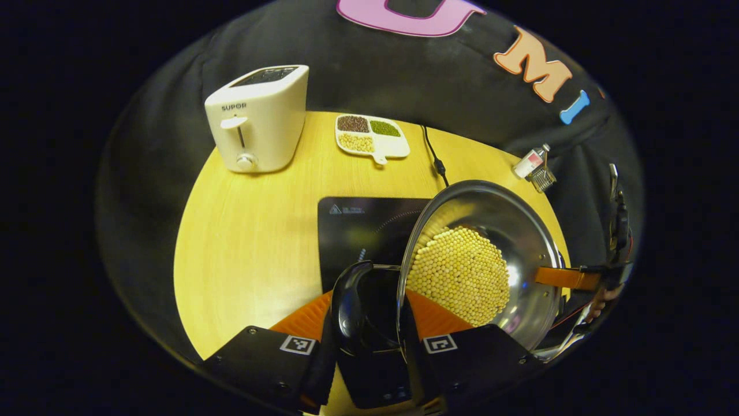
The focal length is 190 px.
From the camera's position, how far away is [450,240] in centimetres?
19.1

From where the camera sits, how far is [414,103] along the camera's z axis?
0.38 meters

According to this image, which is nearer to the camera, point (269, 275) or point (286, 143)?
point (269, 275)

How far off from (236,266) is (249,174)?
0.16 metres

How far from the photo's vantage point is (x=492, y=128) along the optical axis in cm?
46.0

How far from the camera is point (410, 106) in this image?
0.39 m

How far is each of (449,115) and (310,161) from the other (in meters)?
0.41

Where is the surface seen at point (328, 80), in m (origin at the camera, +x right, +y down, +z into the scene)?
(-0.088, -0.319, 0.296)

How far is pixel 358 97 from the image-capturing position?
35.5cm

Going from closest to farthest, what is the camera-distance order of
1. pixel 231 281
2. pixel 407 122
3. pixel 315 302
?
pixel 315 302 → pixel 231 281 → pixel 407 122

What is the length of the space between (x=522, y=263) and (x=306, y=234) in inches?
12.03

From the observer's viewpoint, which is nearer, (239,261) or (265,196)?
(239,261)

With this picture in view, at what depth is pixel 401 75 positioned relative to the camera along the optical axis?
0.30m

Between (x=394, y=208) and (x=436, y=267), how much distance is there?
9.4 centimetres

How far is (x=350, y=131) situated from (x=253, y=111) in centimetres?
22.3

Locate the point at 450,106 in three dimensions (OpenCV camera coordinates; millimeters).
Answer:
(218, -320, 385)

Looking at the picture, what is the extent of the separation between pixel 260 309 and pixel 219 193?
0.19 metres

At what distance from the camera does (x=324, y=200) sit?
206mm

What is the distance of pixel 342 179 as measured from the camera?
0.28 m

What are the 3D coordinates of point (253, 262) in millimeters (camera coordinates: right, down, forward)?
(-138, 69, 182)

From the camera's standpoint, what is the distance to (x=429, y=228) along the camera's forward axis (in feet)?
0.58

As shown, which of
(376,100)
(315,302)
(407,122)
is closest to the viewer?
(315,302)

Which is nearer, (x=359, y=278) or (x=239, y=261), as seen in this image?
(x=359, y=278)
